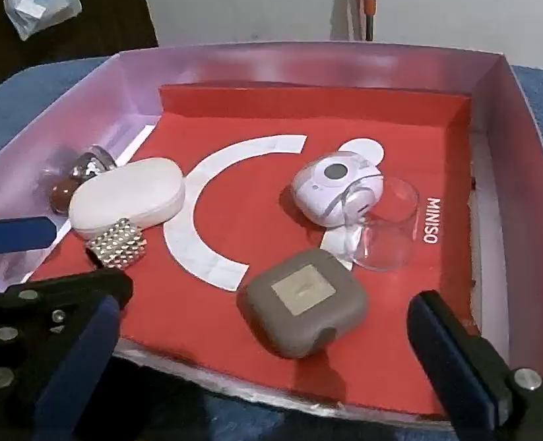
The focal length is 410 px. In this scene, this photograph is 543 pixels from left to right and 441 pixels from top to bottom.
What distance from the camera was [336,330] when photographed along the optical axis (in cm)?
16.9

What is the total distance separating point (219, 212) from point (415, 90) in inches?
6.26

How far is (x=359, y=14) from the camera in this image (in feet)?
3.307

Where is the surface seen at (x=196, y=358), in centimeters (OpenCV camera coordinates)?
(-3.5, 6.7, 18.4)

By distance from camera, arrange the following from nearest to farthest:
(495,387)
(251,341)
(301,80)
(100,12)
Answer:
(495,387) < (251,341) < (301,80) < (100,12)

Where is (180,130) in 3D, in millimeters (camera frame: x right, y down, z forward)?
(-76, -74, 326)

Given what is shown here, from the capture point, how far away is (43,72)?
0.527 meters

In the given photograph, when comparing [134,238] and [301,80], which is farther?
[301,80]

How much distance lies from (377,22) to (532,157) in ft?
3.579

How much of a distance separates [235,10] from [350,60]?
110.8cm

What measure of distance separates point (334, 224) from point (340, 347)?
7.4 centimetres

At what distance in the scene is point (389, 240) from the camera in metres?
0.215

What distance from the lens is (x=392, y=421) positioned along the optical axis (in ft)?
0.395

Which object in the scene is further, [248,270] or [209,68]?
[209,68]

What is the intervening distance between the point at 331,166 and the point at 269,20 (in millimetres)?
1136

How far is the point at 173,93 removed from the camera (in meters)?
0.326

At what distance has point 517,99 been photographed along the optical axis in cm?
18.9

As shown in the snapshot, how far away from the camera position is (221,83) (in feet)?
1.013

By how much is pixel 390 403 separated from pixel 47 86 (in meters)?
0.549

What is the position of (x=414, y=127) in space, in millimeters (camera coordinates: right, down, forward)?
(103, -66, 274)

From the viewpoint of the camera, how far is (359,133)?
0.928 feet

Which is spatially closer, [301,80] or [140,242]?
[140,242]

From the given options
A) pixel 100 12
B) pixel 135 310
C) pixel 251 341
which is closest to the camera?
pixel 251 341
